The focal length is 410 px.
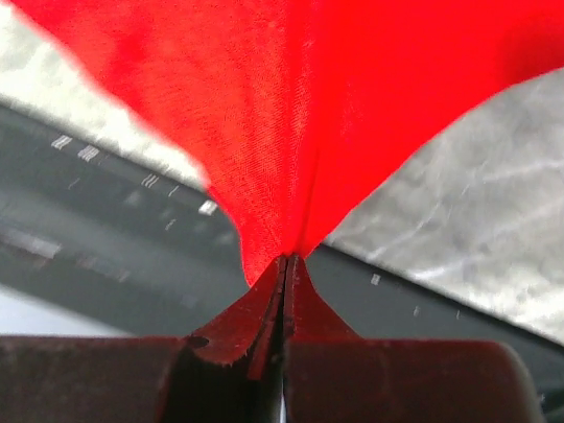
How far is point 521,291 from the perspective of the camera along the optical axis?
6.59 inches

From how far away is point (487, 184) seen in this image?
0.462 ft

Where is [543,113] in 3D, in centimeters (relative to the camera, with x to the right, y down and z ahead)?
(8.1, -3.0, 12.2)

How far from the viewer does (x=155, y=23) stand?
130 millimetres

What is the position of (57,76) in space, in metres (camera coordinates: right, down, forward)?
(-0.081, -0.049, 0.151)

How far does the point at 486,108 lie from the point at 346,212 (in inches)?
2.32

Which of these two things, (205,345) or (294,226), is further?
(294,226)

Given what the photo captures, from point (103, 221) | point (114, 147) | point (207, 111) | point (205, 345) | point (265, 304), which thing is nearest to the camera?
point (205, 345)

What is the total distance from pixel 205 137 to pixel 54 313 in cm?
16.4

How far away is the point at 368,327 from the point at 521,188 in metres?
0.10

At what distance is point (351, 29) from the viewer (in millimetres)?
119

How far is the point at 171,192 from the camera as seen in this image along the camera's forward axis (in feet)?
0.57

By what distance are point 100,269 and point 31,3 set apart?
0.12 meters

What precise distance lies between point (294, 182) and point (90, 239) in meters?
0.11

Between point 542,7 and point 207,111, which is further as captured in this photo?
point 207,111

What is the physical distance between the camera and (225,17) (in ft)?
0.41

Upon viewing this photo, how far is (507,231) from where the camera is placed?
15.1 centimetres

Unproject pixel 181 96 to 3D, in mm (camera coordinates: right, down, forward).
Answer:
(-34, -39, 143)

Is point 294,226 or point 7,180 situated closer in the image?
point 294,226

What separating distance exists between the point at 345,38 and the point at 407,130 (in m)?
0.04

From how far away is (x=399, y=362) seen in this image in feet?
0.10

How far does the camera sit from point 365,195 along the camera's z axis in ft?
0.49

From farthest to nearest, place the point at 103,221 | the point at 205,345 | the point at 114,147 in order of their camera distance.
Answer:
1. the point at 103,221
2. the point at 114,147
3. the point at 205,345
